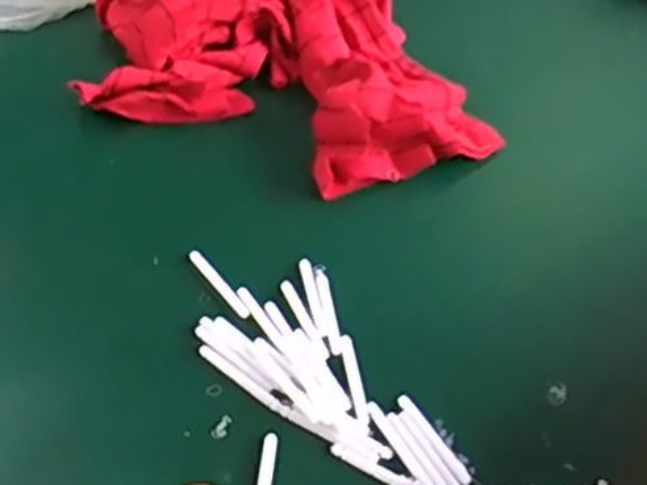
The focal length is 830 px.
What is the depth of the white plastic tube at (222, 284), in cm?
51.8
